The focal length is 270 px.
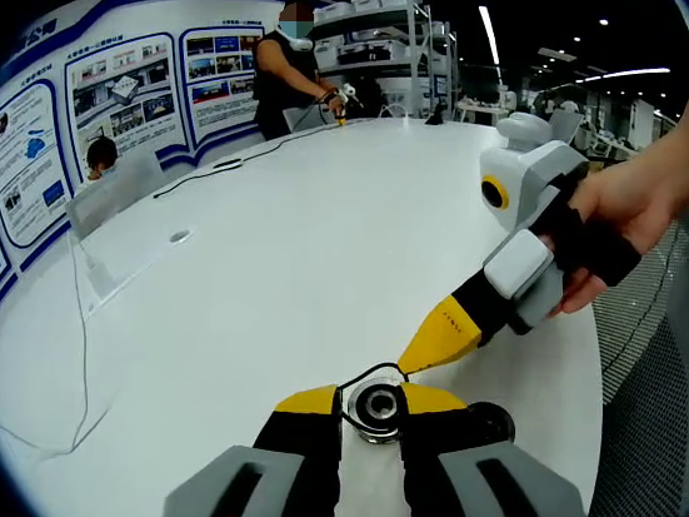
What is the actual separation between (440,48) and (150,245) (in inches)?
144.76

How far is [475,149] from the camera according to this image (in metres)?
0.711

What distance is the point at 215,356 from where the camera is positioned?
20.4cm

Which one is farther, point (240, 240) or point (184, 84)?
point (184, 84)

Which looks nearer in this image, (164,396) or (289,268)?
(164,396)

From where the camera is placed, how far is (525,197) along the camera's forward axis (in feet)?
0.445

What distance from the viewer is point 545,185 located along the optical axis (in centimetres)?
11.8

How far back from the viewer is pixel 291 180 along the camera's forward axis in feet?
1.854

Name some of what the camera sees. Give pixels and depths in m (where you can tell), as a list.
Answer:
- thin black rubber ring [379,371]
- wheel [377,411]: 0.137 m

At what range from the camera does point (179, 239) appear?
405 mm

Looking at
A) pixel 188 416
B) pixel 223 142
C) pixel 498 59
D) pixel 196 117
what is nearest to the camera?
pixel 188 416

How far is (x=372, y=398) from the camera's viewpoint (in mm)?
143

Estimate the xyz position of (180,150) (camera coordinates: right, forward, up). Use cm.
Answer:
(-135.7, 174.4, 87.6)

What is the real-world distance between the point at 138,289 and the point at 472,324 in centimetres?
40.7

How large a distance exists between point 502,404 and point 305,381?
143mm

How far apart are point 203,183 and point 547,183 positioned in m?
0.831

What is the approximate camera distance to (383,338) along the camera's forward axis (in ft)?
0.673

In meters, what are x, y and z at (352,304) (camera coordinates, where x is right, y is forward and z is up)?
(0.007, 0.241, -0.042)
